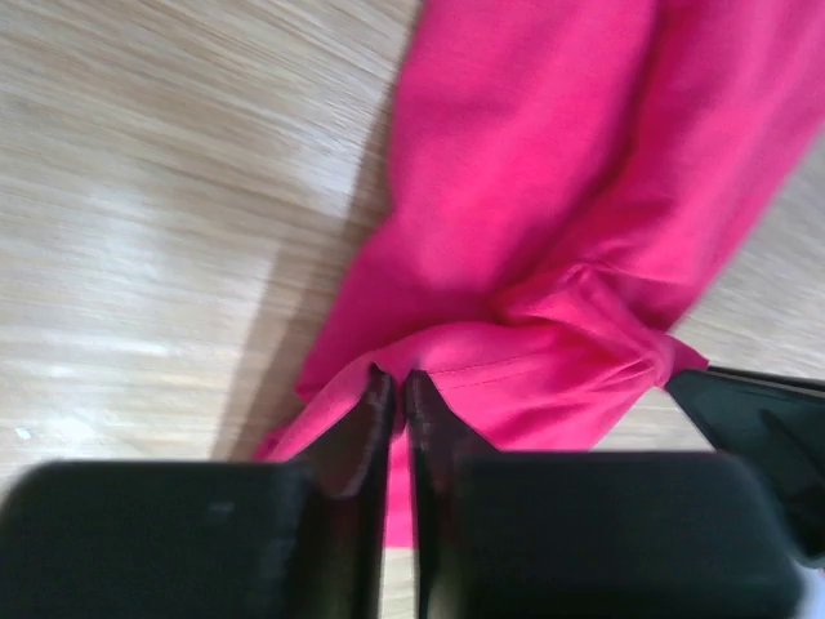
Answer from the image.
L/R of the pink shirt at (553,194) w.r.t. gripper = right
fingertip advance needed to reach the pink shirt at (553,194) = 64 mm
